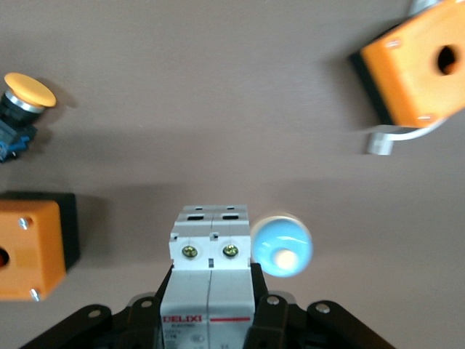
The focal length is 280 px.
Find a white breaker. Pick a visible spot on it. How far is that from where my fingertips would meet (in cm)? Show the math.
Where the fingertips would meet: pixel (215, 278), depth ≈ 16.4 cm
White breaker: pixel (207, 310), depth ≈ 10.8 cm
Forward = object depth − fingertip depth = 10.8 − 16.4 = -5.6 cm
Right of the fingertips ≈ 0.0 cm
Down from the fingertips ≈ -0.7 cm
Distance = √(forward² + right² + down²) = √((-5.6)² + 0.0² + (-0.7)²) = 5.6 cm
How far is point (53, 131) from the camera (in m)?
0.273
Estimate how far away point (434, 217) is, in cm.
30.5
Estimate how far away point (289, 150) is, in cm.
28.3
